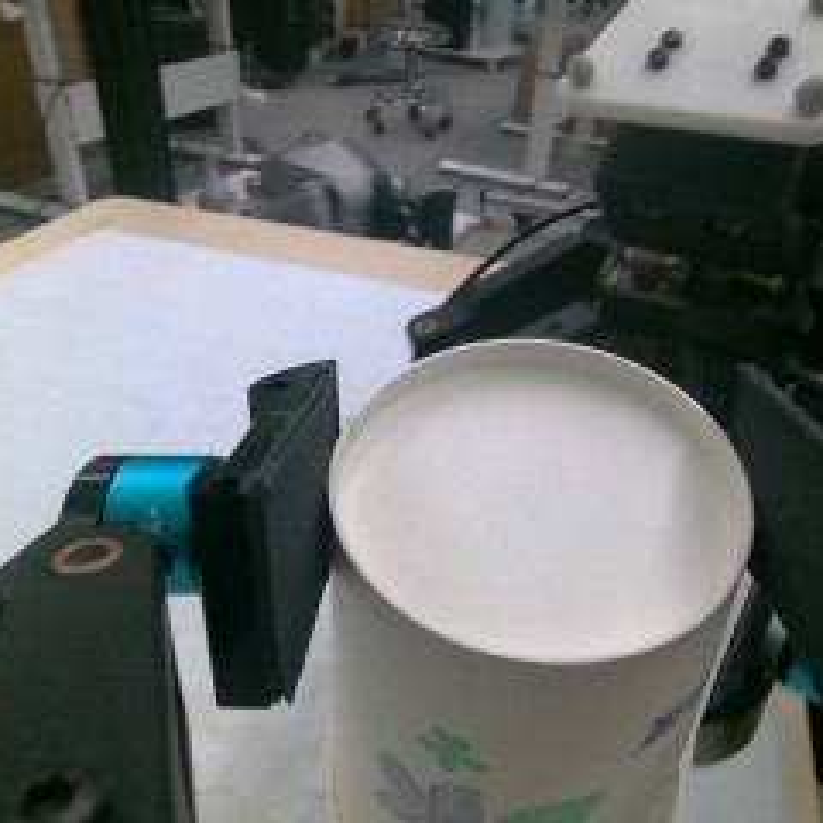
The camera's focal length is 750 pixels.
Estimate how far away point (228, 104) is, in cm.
263.8
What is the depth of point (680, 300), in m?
0.174
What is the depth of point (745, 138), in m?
0.144
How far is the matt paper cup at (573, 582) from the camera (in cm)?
8.4
